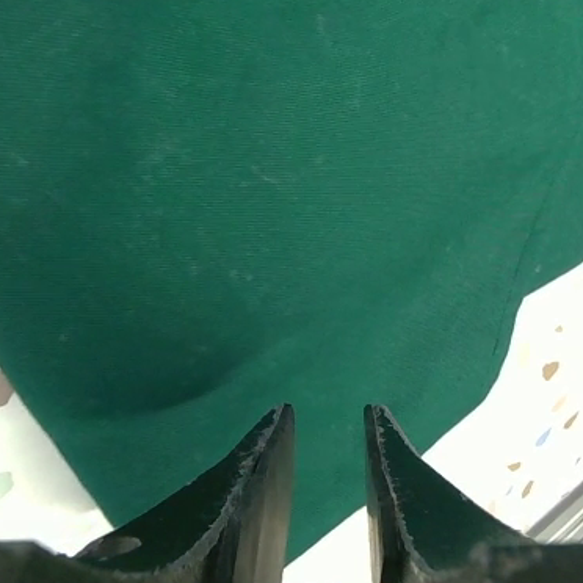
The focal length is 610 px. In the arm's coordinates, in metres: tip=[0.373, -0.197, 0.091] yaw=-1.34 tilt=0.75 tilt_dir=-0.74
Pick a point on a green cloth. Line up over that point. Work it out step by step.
Green cloth: pixel (217, 176)
Where the gripper would land: (230, 332)
Error right in the picture ~ 0.001 m
Error up in the picture ~ 0.047 m
Picture right, in the arm's axes = (cos(yaw), sin(yaw)) = (cos(-1.34), sin(-1.34)) = (0.229, -0.973)
Picture up, in the arm's axes = (-sin(yaw), cos(yaw)) = (0.973, 0.229)
Move = error right * picture right + error up * picture up = 0.001 * (0.229, -0.973) + 0.047 * (0.973, 0.229) = (0.046, 0.010) m
New position = tip + move = (0.373, -0.197) + (0.046, 0.010) = (0.419, -0.187) m
Distance to move = sqrt(0.046**2 + 0.010**2) = 0.047 m
Already lined up (within 0.02 m)? 0.047 >= 0.02, so no
